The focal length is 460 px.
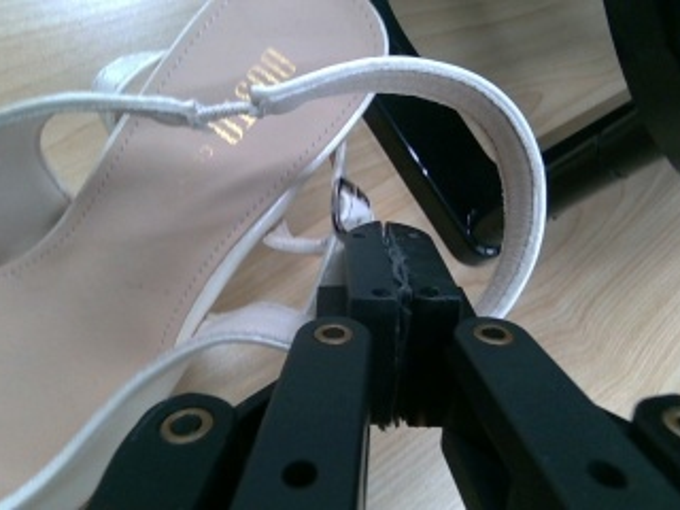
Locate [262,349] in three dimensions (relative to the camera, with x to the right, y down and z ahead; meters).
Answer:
(-0.027, 0.033, 0.161)

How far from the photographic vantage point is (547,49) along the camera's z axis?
0.275m

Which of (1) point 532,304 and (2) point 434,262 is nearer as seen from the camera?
(2) point 434,262

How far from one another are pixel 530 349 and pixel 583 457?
23mm

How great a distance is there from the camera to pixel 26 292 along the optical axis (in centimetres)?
11.6

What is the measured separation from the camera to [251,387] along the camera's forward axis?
15.4 centimetres

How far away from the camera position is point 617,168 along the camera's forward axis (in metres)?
0.141

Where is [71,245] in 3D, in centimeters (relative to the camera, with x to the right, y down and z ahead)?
(-7.0, -0.2, 11.9)

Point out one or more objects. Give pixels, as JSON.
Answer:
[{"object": "thin strap", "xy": [296, 243]}]

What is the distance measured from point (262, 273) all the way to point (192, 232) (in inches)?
1.57

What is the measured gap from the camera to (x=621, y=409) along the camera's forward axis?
20.9 centimetres

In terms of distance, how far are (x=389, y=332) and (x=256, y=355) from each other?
8.7 centimetres

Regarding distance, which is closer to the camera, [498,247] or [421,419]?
[421,419]

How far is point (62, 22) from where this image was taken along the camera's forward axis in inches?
6.75

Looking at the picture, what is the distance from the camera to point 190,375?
14.6 cm

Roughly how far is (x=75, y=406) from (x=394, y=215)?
0.440 ft

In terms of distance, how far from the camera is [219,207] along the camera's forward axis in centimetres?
13.4

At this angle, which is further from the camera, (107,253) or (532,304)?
(532,304)
